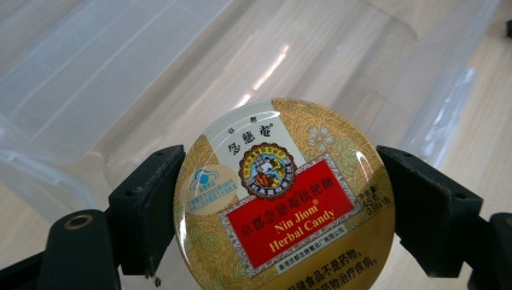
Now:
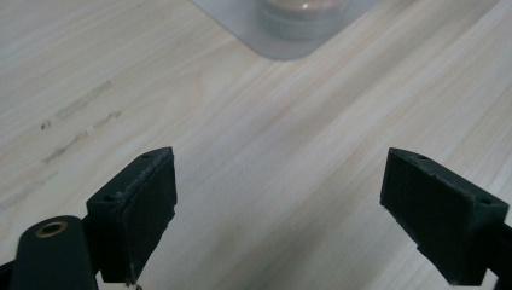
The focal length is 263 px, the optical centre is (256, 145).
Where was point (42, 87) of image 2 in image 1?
out of view
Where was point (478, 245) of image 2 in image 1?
on the gripper
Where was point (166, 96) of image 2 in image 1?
out of view
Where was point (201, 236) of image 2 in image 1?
out of view
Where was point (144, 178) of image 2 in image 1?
on the gripper
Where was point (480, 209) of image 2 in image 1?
on the gripper
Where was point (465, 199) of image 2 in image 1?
on the gripper
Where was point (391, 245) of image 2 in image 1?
out of view
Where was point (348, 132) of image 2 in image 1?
out of view
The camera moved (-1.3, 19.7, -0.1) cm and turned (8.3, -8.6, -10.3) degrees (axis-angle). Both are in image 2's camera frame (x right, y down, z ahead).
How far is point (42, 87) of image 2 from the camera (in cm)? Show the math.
In image 1: out of view, so can't triangulate
Depth by eye ≈ 18.0 cm
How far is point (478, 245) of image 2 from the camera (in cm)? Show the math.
In image 1: it moves with the camera, so can't triangulate
Depth by eye ≈ 6.5 cm
